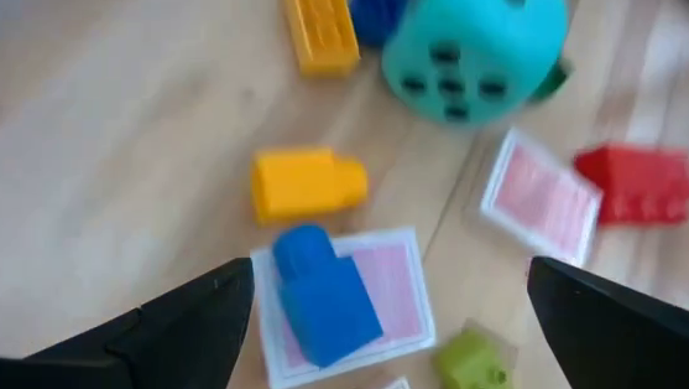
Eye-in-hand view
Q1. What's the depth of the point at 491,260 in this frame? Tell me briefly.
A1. From the viewpoint of this photo, the point at 491,260 is 25.4 centimetres away.

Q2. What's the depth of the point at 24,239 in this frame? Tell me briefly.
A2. From the viewpoint of this photo, the point at 24,239 is 17.8 centimetres away.

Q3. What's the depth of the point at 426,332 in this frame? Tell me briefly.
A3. From the viewpoint of this photo, the point at 426,332 is 21.0 centimetres away.

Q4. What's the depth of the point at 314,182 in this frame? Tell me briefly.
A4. From the viewpoint of this photo, the point at 314,182 is 19.5 centimetres away.

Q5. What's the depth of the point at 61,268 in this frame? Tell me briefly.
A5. From the viewpoint of this photo, the point at 61,268 is 18.0 centimetres away.

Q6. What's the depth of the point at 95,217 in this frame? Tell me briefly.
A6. From the viewpoint of this photo, the point at 95,217 is 18.9 centimetres away.

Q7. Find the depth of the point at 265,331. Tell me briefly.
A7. The depth of the point at 265,331 is 18.4 centimetres.

